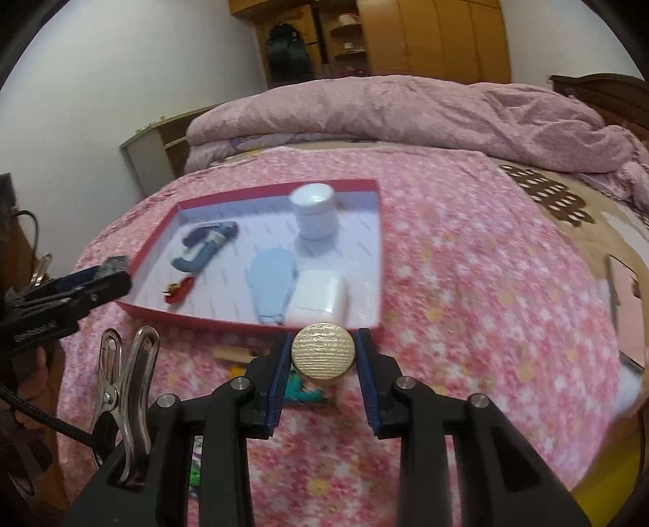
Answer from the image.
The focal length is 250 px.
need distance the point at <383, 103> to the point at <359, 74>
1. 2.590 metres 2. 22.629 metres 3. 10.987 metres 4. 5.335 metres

1. 2.590 metres

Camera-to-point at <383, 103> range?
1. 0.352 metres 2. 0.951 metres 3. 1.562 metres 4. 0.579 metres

4. 0.579 metres

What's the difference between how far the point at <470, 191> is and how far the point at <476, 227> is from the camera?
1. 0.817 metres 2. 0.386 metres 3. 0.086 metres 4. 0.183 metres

3. 0.086 metres

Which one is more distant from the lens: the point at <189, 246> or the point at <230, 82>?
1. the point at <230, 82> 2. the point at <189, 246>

1. the point at <230, 82>

